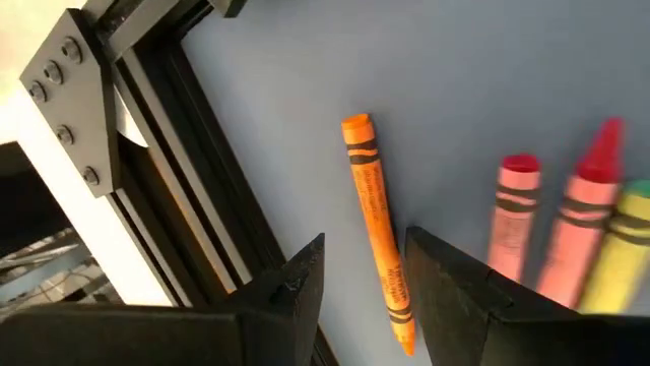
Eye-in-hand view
Query: From this vantage point, how far off is the orange crayon at (376, 230) (cm)? A rough figure will do.
Result: 11 cm.
Query: Pick the nearer of the spot at pixel (269, 33) and the spot at pixel (91, 122).
Result: The spot at pixel (269, 33), I think.
Query: Tell me if the spot at pixel (492, 169) is nearer to the camera than 16 cm. Reply YES or NO.
Result: YES
Query: How far back from the lens is the spot at pixel (501, 209) (cm)? A rough figure will do.
Result: Close to 9 cm.
Query: If I'm looking through this camera, how far away is the spot at pixel (225, 255) (cm)? A rough figure will do.
Result: The depth is 14 cm.
Query: How far does the spot at pixel (513, 24) lie from the point of view of this shot (cm)? A rough figure will do.
Result: Depth: 7 cm.
